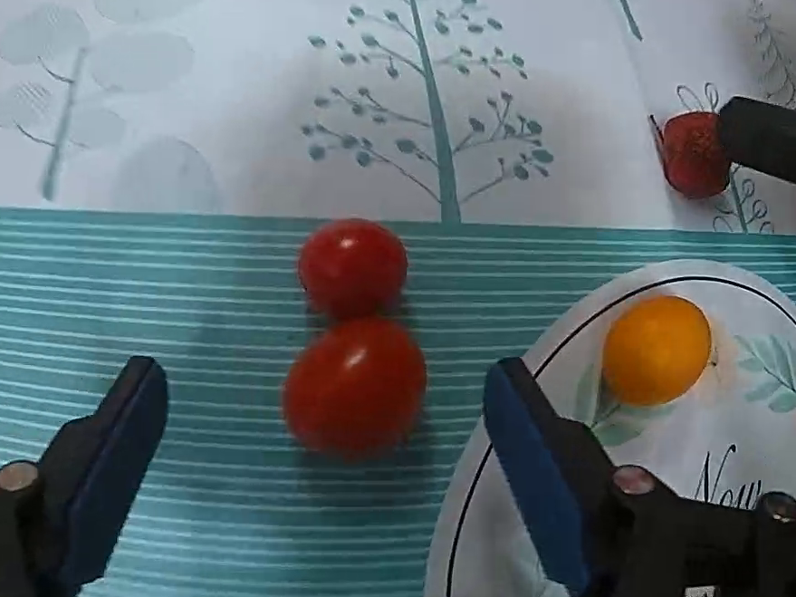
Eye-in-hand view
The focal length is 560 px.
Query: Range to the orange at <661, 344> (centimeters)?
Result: 13
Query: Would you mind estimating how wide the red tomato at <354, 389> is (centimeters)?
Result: 3
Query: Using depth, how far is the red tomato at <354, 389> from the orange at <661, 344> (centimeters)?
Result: 9
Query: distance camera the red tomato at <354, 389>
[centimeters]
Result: 12
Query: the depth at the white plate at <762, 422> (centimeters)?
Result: 14
